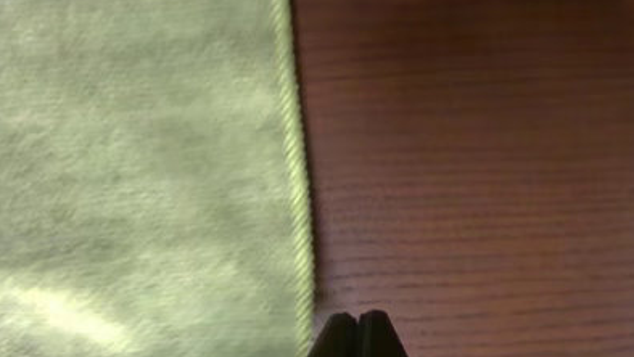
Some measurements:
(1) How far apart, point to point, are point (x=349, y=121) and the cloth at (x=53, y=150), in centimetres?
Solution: 9.1 centimetres
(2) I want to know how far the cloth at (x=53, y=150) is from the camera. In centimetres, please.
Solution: 16.5 centimetres
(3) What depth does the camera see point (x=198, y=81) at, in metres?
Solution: 0.162 metres
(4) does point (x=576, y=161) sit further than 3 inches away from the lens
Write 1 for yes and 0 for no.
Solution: 1
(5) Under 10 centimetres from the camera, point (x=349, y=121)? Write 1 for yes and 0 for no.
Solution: 0
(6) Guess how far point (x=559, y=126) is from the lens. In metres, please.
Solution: 0.164 metres
